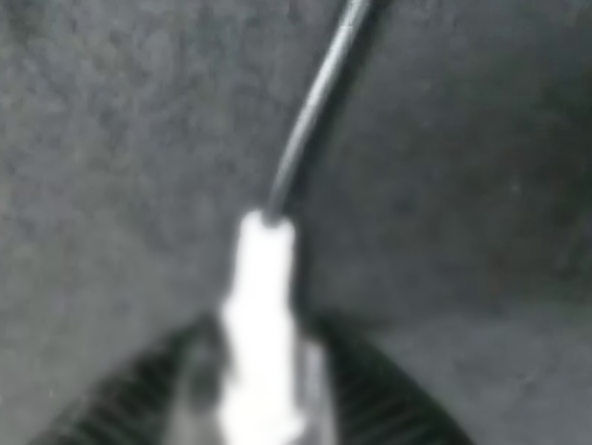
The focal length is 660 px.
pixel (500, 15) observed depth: 88mm
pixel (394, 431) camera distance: 96mm
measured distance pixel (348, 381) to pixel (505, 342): 35mm
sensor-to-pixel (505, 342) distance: 125mm
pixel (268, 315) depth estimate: 116mm
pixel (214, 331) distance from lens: 121mm
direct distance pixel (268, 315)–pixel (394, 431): 32mm
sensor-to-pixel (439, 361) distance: 129mm
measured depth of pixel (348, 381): 108mm
